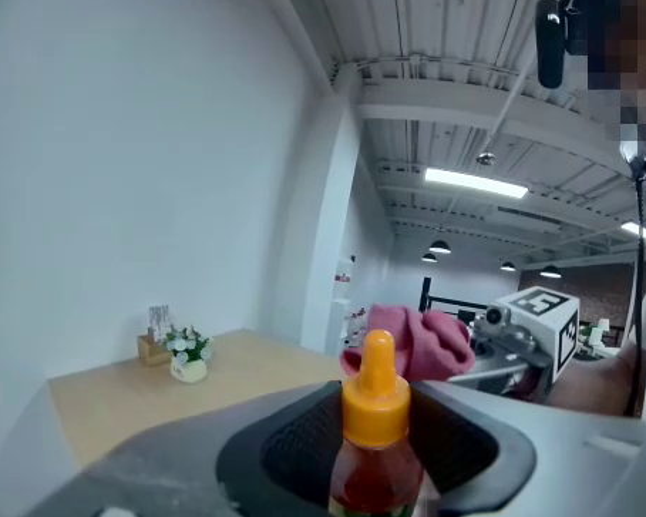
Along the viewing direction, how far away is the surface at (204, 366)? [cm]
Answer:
66.9 centimetres
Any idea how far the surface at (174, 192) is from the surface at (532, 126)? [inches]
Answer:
89.5 inches
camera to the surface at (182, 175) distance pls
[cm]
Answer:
78.6 centimetres
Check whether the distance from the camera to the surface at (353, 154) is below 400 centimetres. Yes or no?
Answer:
yes
